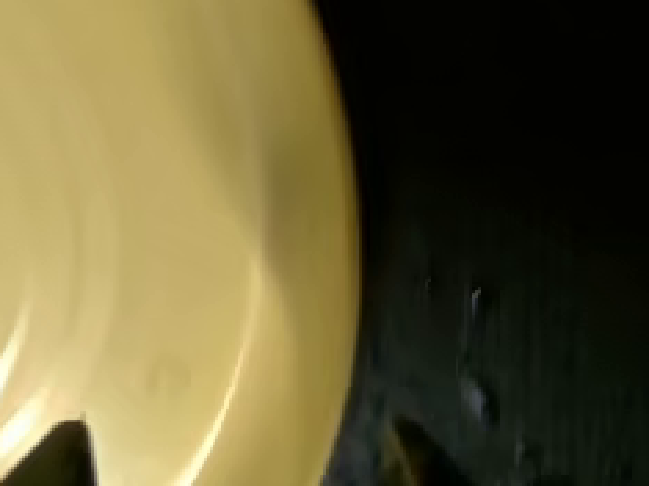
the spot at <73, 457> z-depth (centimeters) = 8
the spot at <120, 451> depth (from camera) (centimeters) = 14
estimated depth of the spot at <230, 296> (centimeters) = 14
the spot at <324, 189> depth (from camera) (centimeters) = 13
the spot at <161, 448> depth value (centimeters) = 14
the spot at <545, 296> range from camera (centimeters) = 14
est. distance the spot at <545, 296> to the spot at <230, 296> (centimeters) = 5
